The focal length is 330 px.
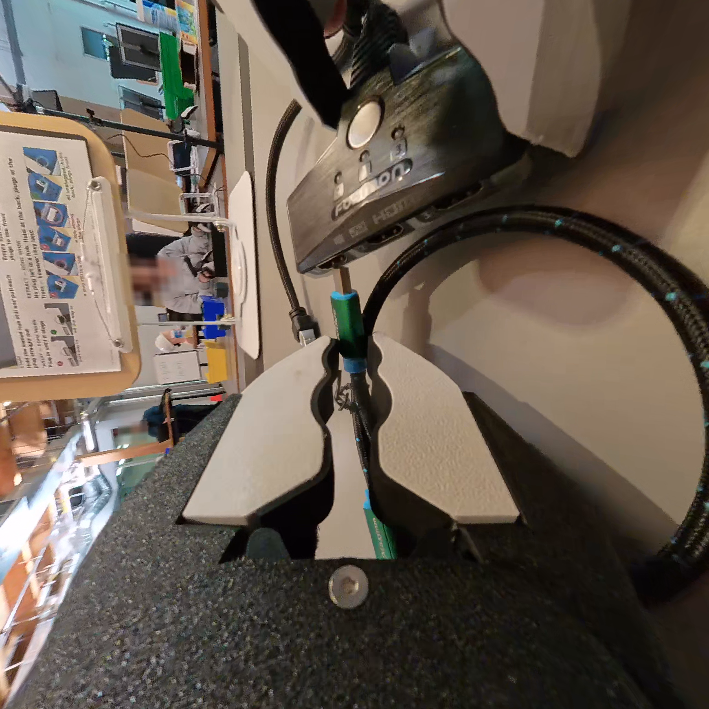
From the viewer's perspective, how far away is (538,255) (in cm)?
9.7

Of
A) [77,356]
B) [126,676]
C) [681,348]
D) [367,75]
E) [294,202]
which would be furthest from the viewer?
[77,356]

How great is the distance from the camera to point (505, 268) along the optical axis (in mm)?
107

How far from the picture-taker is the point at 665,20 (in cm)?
7.1

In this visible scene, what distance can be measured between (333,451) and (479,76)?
0.214 m

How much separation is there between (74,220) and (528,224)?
519mm

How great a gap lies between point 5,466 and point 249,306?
6.195m

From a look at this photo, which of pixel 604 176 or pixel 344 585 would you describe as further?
pixel 604 176

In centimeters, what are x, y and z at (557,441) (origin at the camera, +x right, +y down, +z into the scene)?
(5.9, 2.5, 9.6)

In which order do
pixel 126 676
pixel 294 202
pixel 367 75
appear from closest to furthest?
pixel 126 676
pixel 367 75
pixel 294 202

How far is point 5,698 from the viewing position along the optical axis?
140.17 inches

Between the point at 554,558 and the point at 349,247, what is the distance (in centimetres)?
10.3

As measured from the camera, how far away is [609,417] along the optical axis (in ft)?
0.275

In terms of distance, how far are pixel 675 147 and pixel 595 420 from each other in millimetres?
63

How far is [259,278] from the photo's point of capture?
394mm

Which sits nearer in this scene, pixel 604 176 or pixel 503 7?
pixel 503 7

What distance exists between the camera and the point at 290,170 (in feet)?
0.884

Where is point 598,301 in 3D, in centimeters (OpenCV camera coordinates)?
(6.2, -1.3, 8.5)

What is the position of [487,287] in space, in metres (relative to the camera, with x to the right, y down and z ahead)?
(0.045, -0.023, 0.113)

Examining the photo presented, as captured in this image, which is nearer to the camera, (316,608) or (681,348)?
(316,608)

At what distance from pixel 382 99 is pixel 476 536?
0.124 m

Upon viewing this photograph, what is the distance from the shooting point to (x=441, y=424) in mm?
84

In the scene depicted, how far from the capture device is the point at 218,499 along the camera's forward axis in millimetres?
65
